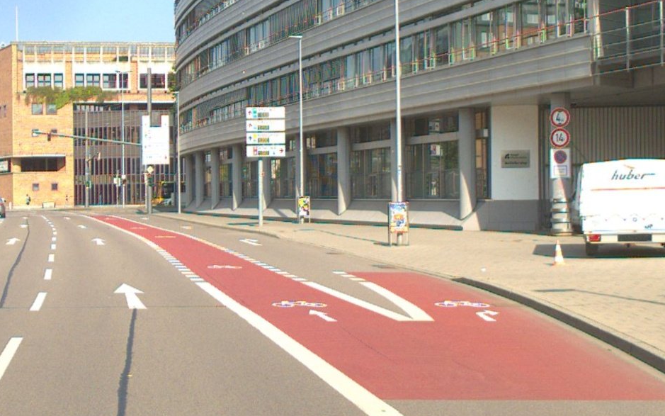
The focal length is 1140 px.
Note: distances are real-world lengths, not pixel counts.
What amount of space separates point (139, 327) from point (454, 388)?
5.11 m

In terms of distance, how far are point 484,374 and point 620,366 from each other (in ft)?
4.88

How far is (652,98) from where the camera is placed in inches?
1618

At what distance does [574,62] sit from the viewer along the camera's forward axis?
3480 centimetres

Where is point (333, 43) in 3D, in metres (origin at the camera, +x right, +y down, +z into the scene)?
(0.02, -7.18, 52.66)

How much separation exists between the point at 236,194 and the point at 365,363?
59.9 metres

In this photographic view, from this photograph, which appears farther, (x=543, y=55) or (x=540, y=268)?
(x=543, y=55)

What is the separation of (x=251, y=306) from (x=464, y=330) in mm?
3866

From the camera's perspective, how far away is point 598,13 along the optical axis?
33.9 meters

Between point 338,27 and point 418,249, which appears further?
point 338,27

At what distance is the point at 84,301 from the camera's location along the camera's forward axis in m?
16.9

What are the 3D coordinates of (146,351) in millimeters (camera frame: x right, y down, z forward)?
(-1851, 1375, 11355)

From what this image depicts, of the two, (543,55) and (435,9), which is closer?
(543,55)

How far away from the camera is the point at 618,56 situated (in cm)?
3350

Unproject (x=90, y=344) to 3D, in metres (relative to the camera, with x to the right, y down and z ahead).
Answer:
(-2.50, 1.35, 11.67)

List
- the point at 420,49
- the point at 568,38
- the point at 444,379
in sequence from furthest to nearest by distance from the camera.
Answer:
the point at 420,49
the point at 568,38
the point at 444,379

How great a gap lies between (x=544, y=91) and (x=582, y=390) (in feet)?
91.9

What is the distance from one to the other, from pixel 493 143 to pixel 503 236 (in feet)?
23.3

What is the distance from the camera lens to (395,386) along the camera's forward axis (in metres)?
9.53

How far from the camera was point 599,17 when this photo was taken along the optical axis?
34.5 metres

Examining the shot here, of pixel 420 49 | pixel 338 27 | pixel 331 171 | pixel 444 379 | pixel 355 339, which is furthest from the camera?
pixel 331 171

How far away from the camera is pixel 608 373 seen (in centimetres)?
1051

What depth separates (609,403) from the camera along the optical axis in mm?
9003
